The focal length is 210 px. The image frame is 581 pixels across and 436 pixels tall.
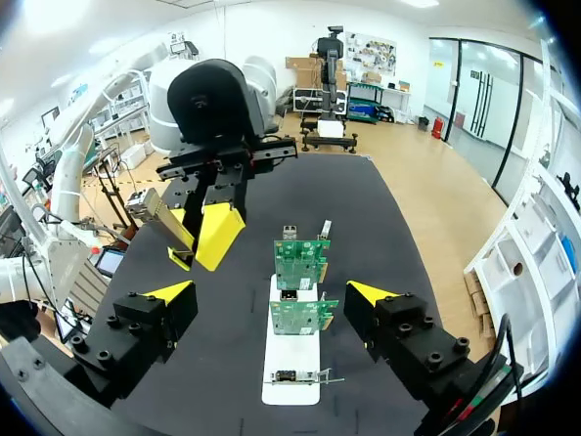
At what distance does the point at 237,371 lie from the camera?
234mm

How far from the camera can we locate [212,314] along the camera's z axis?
11.88 inches

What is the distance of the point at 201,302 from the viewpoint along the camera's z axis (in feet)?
1.034

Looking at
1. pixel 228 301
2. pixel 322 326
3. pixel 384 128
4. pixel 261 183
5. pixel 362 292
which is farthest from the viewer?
pixel 384 128

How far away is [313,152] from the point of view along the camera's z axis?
8.013 ft

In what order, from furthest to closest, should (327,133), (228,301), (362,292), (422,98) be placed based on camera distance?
(422,98)
(327,133)
(228,301)
(362,292)

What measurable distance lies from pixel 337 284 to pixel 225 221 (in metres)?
0.290

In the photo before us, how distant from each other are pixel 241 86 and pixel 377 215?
44.3cm

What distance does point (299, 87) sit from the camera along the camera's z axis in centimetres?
285.7

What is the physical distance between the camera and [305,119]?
3.017m

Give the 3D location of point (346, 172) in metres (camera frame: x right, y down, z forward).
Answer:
(0.178, -0.142, 0.625)

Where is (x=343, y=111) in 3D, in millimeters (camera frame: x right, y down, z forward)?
(939, -1808, 3129)

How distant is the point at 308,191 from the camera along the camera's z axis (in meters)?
0.552

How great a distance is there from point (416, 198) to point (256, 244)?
6.222ft

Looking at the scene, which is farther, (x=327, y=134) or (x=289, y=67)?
(x=289, y=67)

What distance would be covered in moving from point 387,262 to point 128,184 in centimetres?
279.2

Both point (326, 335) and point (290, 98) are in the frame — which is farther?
point (290, 98)

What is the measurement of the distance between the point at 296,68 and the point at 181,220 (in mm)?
3505

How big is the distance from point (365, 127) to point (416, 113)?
1973 millimetres

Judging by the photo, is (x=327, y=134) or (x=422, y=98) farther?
(x=422, y=98)

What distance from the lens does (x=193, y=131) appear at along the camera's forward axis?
156 millimetres

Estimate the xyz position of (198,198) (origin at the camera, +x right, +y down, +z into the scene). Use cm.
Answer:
(-6.9, -1.4, 14.3)

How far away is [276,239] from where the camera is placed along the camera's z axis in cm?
42.8
